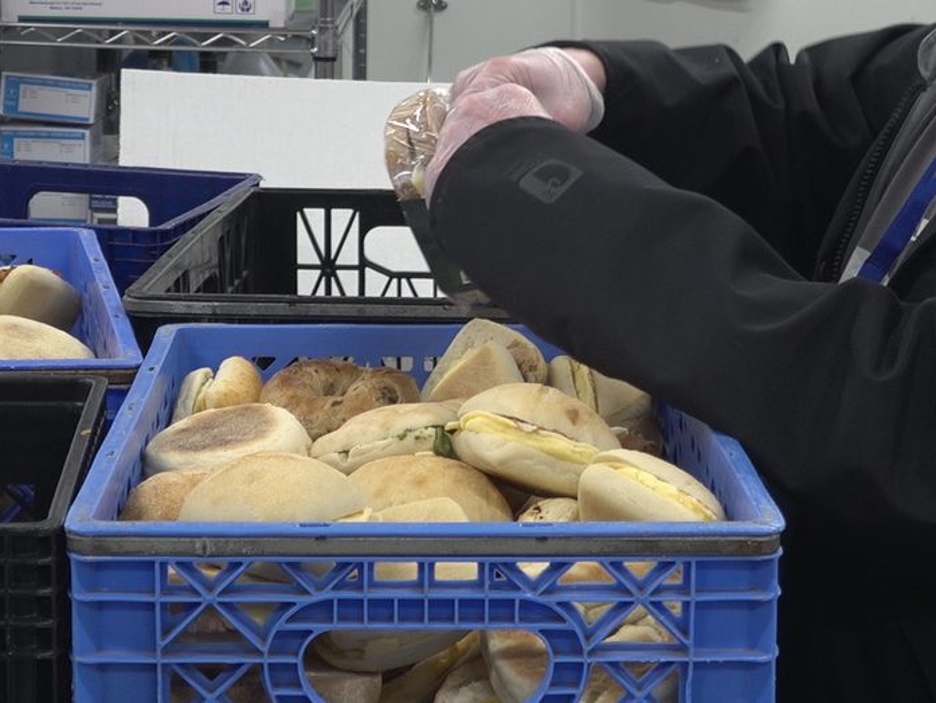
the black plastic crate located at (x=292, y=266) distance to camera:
153.2 cm
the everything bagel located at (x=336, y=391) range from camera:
109.4 cm
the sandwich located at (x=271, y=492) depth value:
86.3 cm
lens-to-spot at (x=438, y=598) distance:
82.5 cm
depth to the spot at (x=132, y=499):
90.4 cm
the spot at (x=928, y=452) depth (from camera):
88.9 cm
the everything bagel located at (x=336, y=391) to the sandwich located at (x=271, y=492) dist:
23.6 cm
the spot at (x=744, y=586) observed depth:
83.1 cm
